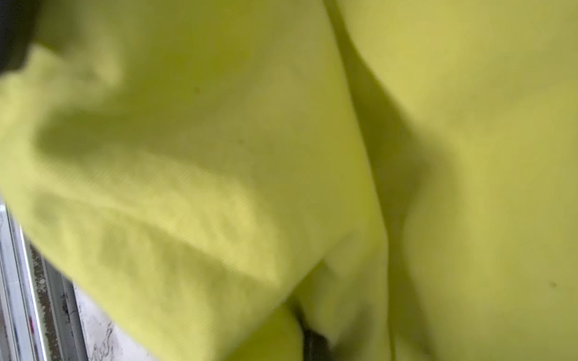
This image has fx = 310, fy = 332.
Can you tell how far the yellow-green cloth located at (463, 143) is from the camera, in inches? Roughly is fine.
about 3 inches
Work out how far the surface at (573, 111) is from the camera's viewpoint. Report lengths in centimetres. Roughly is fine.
about 6 centimetres
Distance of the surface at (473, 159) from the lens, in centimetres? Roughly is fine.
about 7 centimetres
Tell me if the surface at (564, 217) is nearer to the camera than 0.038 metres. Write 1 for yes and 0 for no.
0
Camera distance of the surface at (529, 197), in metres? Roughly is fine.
about 0.07 metres
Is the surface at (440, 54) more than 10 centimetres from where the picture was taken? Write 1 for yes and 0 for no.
0
